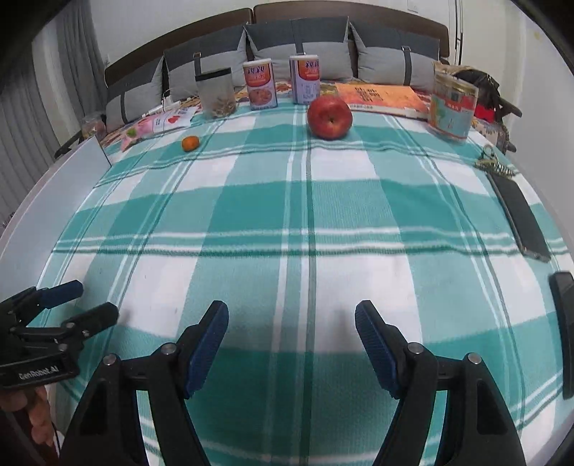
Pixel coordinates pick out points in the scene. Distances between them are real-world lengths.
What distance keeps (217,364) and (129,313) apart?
102 mm

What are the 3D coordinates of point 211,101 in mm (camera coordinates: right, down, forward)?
(-181, -333, 402)

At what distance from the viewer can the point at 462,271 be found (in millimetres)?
150

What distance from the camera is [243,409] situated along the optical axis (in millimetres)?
109

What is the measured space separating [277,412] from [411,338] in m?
0.10

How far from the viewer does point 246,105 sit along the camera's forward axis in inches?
18.29

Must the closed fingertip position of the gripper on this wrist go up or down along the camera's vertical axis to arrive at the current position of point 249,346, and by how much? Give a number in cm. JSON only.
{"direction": "down", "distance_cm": 3.0}

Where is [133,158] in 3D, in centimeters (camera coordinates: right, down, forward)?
(-34.9, -19.7, 37.4)

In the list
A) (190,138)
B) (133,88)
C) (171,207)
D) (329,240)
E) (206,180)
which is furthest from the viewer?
(133,88)

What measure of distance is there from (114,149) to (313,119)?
62.4 cm

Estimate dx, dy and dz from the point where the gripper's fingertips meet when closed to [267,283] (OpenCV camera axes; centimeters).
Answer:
(-1.8, -0.9, 3.6)

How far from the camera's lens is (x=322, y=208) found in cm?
20.8

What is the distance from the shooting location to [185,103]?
96.2cm

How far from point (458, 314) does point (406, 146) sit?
0.26 metres

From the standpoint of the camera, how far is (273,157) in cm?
27.7

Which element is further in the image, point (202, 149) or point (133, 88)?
point (133, 88)

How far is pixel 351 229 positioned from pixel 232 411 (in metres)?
0.17

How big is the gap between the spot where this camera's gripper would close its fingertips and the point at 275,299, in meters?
0.03

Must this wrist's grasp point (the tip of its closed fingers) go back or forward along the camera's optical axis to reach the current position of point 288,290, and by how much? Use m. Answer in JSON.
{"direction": "forward", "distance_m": 0.031}

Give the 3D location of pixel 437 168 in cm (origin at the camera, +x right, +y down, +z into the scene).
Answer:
(20.1, -10.7, 24.0)

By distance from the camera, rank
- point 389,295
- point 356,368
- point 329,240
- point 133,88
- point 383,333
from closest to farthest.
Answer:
1. point 383,333
2. point 356,368
3. point 389,295
4. point 329,240
5. point 133,88

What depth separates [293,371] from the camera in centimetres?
12.3

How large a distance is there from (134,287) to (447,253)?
0.29 metres

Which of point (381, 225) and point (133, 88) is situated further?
point (133, 88)

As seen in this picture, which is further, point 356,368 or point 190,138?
point 190,138

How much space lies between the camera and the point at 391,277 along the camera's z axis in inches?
6.15

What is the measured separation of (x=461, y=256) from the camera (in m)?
0.16
